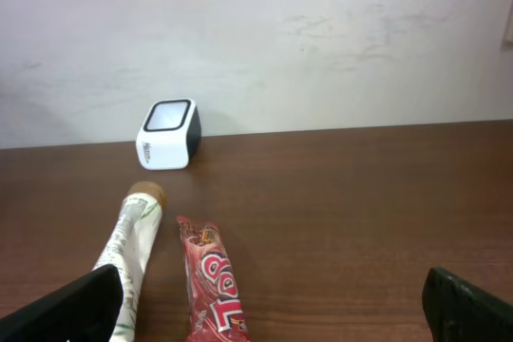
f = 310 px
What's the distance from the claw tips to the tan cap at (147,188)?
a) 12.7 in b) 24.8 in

a)

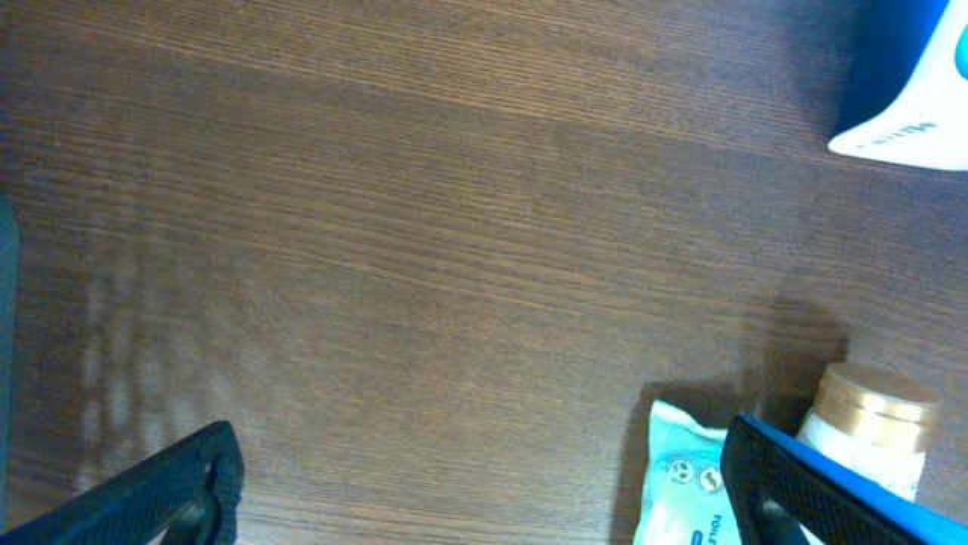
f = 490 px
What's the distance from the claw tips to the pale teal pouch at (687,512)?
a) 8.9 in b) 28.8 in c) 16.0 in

a)

